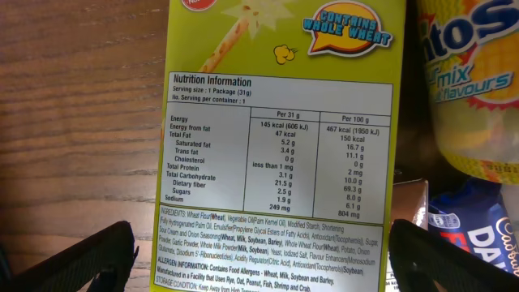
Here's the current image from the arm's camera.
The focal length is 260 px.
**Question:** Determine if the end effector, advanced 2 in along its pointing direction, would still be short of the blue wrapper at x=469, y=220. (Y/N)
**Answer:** N

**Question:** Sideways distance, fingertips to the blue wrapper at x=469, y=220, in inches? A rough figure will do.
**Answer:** 4 in to the right

